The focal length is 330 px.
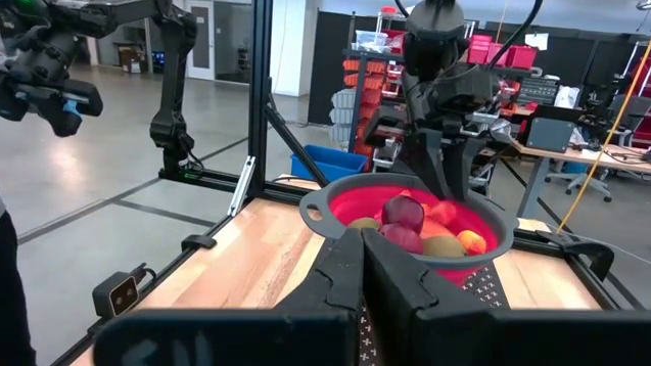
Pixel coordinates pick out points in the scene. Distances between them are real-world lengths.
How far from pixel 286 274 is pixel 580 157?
83.43 inches

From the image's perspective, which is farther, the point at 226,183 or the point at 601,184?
the point at 601,184

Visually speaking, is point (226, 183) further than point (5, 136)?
No

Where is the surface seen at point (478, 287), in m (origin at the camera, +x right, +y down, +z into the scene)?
(0.268, 0.183, 0.570)

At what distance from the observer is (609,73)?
13.630ft

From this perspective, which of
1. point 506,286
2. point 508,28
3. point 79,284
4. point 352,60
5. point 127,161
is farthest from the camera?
point 508,28

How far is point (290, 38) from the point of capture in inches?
207.10

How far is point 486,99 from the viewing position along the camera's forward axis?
357 millimetres

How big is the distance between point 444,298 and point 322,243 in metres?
0.612

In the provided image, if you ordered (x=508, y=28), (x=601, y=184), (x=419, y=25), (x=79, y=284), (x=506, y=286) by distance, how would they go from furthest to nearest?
(x=508, y=28)
(x=601, y=184)
(x=79, y=284)
(x=506, y=286)
(x=419, y=25)

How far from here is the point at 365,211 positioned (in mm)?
429

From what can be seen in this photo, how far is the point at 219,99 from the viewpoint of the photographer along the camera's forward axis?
5383 mm

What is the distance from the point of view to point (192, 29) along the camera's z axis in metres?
0.782

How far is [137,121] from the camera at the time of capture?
449.5 cm

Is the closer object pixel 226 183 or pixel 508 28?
pixel 226 183

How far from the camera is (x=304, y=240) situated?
678mm

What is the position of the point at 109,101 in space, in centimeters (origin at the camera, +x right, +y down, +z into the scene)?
(-352.2, -132.6, 534.6)

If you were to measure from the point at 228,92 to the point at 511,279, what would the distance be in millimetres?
5821

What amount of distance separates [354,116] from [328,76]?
6.671 feet

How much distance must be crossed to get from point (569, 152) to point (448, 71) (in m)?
2.135

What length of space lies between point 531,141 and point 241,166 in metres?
2.395

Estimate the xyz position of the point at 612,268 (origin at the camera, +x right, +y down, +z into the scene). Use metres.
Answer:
(2.031, 0.604, 2.297)

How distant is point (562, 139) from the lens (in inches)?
79.13
